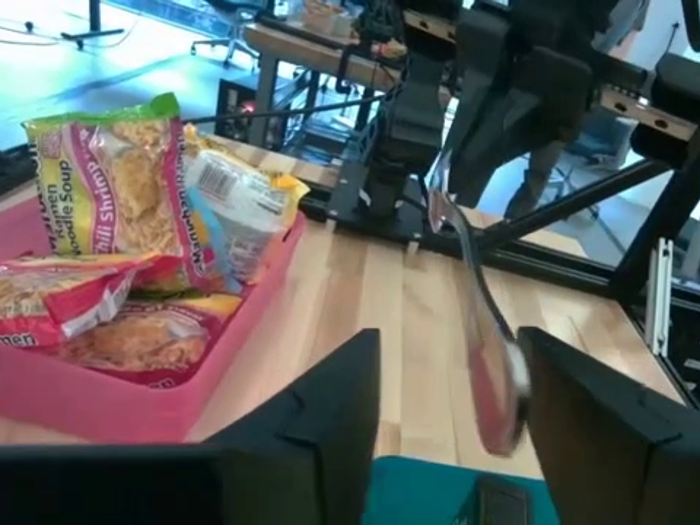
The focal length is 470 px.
Which side of the photo is the pink plastic tray at pixel (9, 381) on, right or left? Left
Say someone nudges the ramen packet at pixel (28, 301) straight away from the middle of the picture. Would it slide right or left? Left
